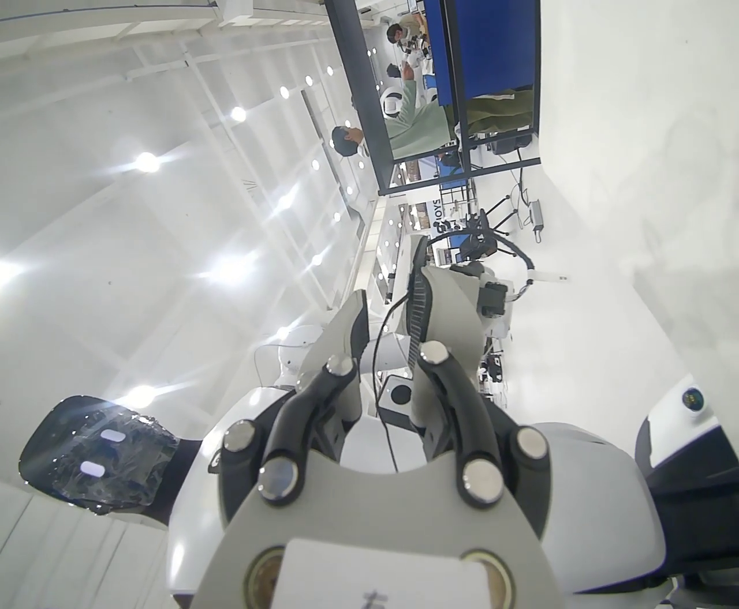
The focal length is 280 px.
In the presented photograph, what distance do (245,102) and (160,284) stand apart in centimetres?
322.3

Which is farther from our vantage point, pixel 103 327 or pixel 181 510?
pixel 103 327

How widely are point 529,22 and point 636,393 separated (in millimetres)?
1752

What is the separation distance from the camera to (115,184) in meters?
2.964

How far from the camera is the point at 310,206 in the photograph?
565.1cm

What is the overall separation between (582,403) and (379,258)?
4869 millimetres

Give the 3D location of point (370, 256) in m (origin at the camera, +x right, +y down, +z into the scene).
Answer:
(-0.190, -0.779, 6.335)

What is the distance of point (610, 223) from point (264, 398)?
521 millimetres

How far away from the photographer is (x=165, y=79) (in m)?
3.366

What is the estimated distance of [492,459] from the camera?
61 mm

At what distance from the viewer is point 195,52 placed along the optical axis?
3.648 metres

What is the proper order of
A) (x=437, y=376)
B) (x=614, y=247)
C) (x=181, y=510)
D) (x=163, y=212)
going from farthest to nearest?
(x=163, y=212)
(x=181, y=510)
(x=614, y=247)
(x=437, y=376)

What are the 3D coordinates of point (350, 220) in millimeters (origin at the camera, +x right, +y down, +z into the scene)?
(-697, -1695, 6700)

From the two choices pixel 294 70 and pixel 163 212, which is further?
pixel 294 70

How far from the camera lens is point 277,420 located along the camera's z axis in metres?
0.072

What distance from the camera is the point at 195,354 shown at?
3.770 meters

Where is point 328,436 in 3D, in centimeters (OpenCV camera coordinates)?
(-1.4, 4.2, 7.7)

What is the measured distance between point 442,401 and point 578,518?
377 mm

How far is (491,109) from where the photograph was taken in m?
1.308

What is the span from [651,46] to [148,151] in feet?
15.354

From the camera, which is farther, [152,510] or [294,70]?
[294,70]

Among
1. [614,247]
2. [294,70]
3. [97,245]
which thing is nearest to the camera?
[614,247]

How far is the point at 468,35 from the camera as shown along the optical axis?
1131 mm
